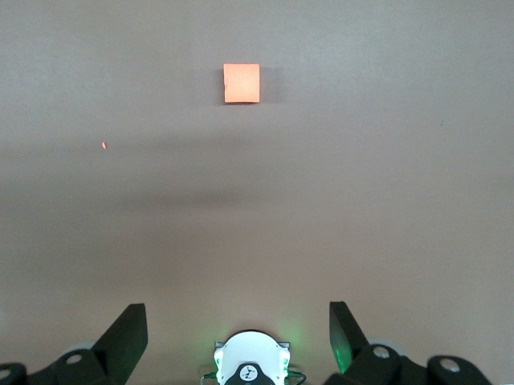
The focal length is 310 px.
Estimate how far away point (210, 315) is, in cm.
75.0
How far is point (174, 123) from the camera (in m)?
0.609
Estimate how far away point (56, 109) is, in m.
0.607
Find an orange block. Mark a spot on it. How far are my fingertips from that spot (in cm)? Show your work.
Where the fingertips would meet: at (238, 306), depth ~ 16.4 cm
Orange block: at (242, 76), depth ~ 52.4 cm
Ahead = object depth - fingertip depth = 52.4 - 16.4 = 36.0 cm
Right of the fingertips ~ -1.8 cm
Down from the fingertips ~ -25.8 cm
Distance = sqrt(ahead**2 + right**2 + down**2) = sqrt(36.0**2 + (-1.8)**2 + (-25.8)**2) = 44.3 cm
